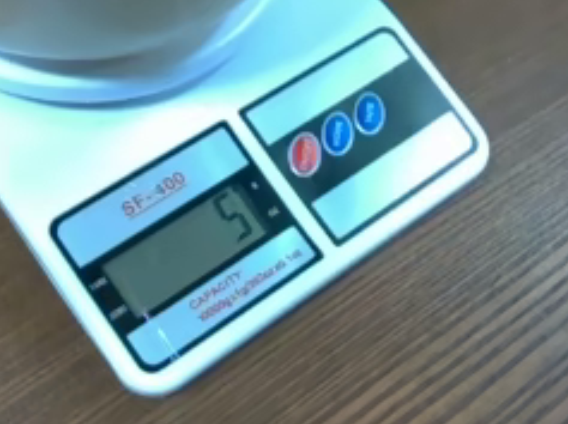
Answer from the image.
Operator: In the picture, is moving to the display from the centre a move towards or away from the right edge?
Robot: away from
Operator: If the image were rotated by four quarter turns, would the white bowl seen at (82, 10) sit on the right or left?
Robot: left
